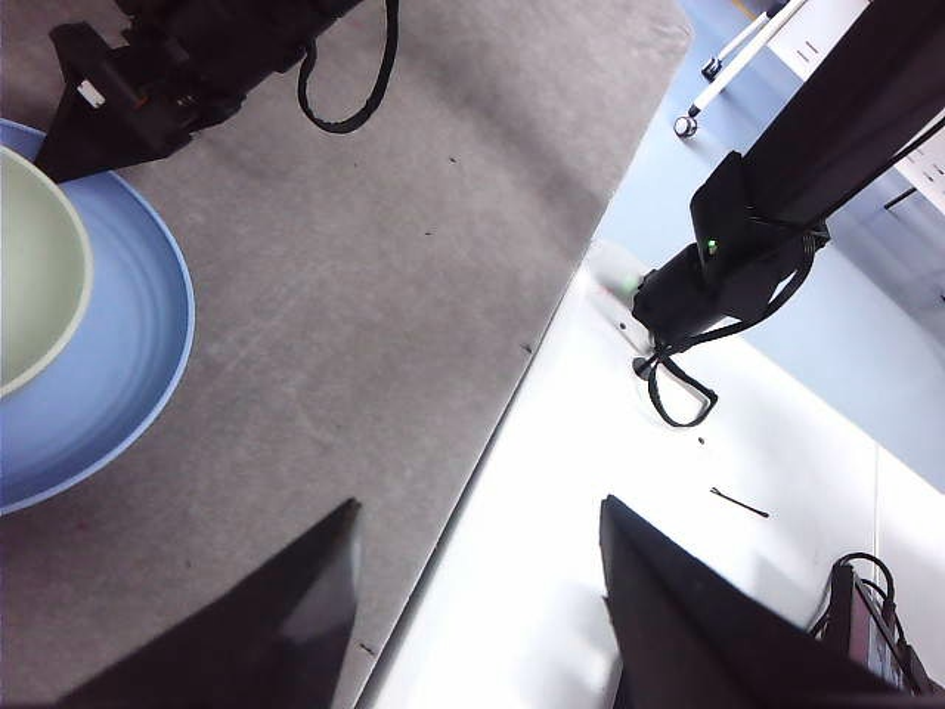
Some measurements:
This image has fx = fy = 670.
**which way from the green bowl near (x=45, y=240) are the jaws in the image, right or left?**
right

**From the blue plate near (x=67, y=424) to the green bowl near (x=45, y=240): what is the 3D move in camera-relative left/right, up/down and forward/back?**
left: 1.1cm / up: 8.3cm / forward: 0.2cm

